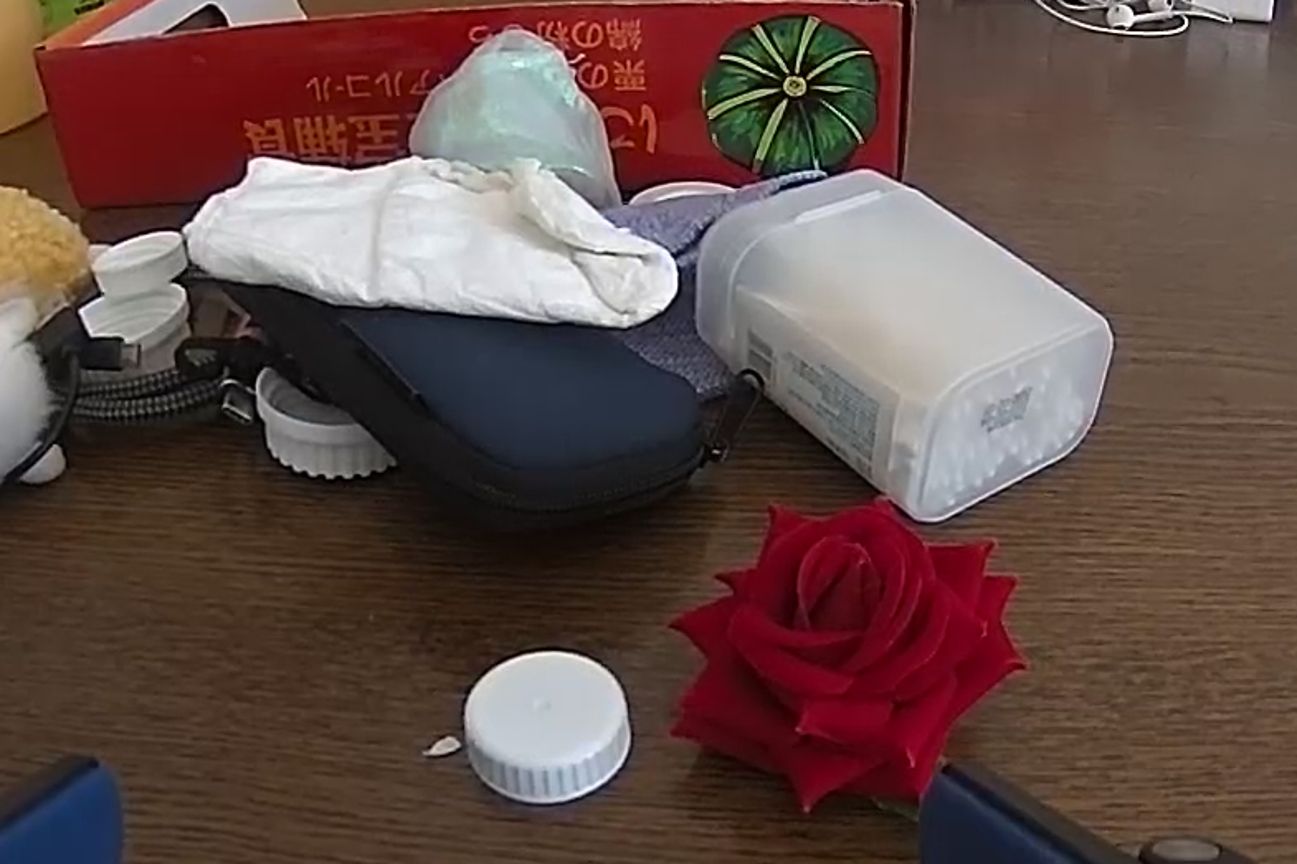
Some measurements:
Of the small white lid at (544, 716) and the white plastic container at (921, 351), the larger object in real life is the white plastic container.
Which way the white plastic container at (921, 351) moves to reach the white cloth at (443, 238), left or right in the image: left.
Horizontal move in the image needed to bring the small white lid to the white plastic container at (921, 351): right.
Looking at the image, the white cloth at (443, 238) is positioned relative to the small white lid in this vertical direction: up.
